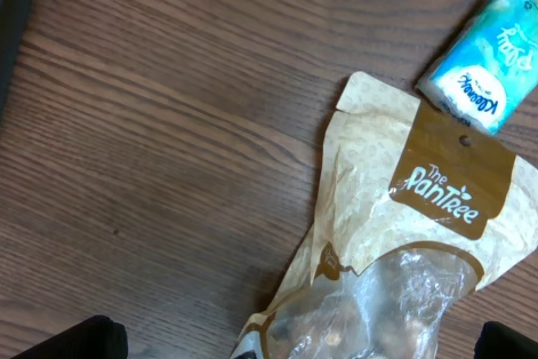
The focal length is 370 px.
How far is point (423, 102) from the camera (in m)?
0.22
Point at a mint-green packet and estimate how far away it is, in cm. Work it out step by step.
Pixel: (510, 47)
Edges: (463, 33), (530, 90)
Size in pixels = √((530 − 463)² + (90 − 33)²) = 88 px
Physical size ≈ 5.1 cm
Depth = focal length × physical size ÷ size in pixels = 370 × 5.1 ÷ 88 = 21.4 cm
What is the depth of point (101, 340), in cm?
8.8
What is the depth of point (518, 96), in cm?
21.2
